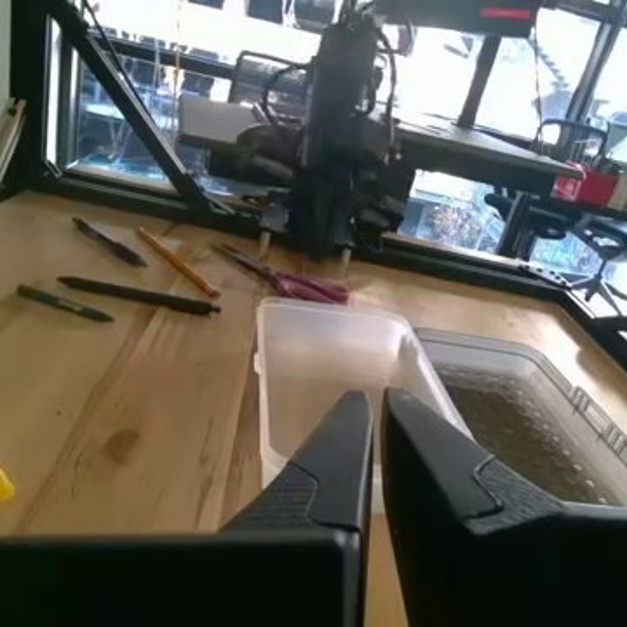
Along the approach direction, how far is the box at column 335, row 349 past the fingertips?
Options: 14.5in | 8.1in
14.5in
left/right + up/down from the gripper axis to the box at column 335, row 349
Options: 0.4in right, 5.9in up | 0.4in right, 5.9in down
0.4in right, 5.9in down
